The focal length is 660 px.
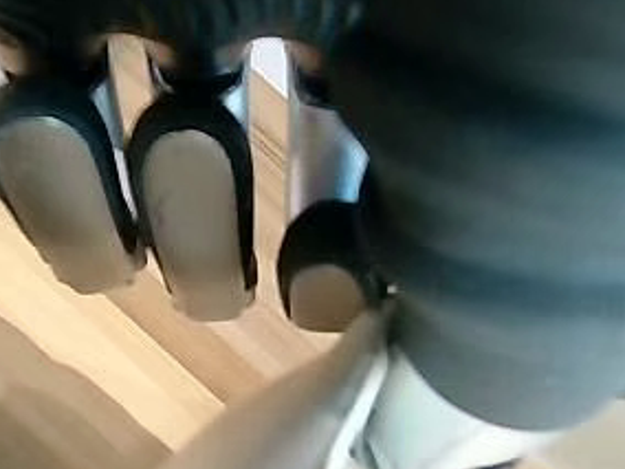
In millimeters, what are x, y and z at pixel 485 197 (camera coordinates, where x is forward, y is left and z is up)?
(55, -13, 3)

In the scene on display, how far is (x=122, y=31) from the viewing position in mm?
91

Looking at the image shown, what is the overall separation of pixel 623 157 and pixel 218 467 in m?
0.05

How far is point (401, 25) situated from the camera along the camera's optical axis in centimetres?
6.8

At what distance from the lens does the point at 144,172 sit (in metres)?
0.10

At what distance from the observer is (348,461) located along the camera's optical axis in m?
0.08

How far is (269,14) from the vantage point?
0.242ft

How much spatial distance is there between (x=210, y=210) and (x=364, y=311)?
0.099ft

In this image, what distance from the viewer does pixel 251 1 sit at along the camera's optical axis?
0.07 m

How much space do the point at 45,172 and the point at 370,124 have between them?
0.197 ft

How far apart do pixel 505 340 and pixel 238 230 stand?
55 mm

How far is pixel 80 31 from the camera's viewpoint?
0.09 meters

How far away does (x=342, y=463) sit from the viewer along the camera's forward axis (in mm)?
73

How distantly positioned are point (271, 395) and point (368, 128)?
4.1 cm

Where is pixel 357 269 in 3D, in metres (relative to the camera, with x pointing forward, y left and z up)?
(0.089, -0.006, -0.005)

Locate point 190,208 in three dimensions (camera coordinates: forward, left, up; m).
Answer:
(0.102, 0.019, 0.004)

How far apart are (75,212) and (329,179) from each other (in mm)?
41

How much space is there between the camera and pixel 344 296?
9.3 cm
